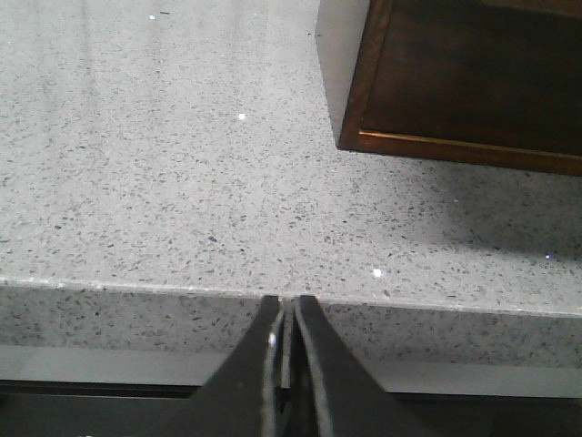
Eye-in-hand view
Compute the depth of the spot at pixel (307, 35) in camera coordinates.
497 millimetres
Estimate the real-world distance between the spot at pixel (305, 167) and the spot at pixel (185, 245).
97 millimetres
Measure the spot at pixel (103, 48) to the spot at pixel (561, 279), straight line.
371 millimetres
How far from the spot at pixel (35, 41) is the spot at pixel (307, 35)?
265 millimetres
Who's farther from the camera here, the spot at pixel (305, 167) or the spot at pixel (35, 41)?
the spot at pixel (35, 41)
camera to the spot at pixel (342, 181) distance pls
263 millimetres
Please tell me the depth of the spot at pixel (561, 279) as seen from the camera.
218 millimetres
